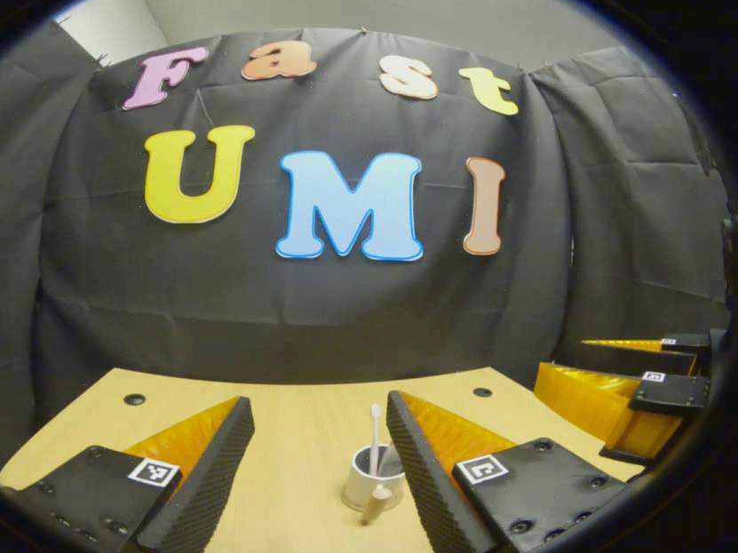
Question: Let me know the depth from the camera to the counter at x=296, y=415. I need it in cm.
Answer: 53cm

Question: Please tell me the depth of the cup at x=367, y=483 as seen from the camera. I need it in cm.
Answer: 25cm

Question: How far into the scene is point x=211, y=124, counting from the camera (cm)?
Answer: 59cm

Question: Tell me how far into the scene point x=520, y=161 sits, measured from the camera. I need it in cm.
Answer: 79cm

